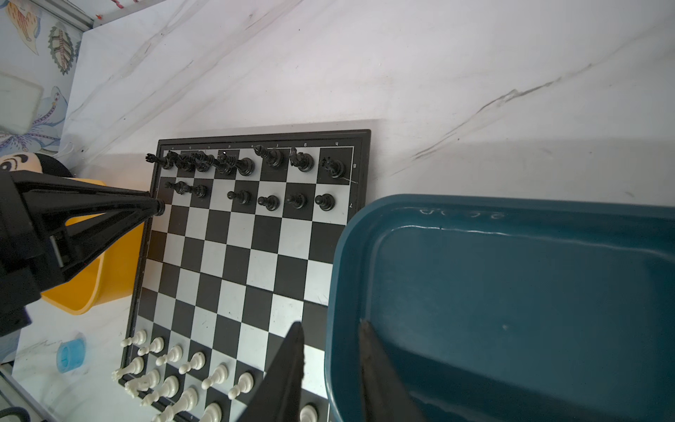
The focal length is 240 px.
[request] What is the true 3D distance from the surface at (x=245, y=136) to the surface at (x=105, y=373) (cm)?
[reply] 41.1 cm
[request] Checking: how far is the surface at (x=275, y=91) from the surface at (x=49, y=161) (cm)?
[reply] 47.1 cm
[request] The surface at (x=245, y=136) — depth (cm)?
[reply] 28.1 cm
[request] Need depth of the surface at (x=455, y=270) from the camera. [cm]
[reply] 19.7 cm
[request] Distance to the surface at (x=49, y=161) exceeds distance to the surface at (x=602, y=104) by how much (cm)?
[reply] 25.7 cm
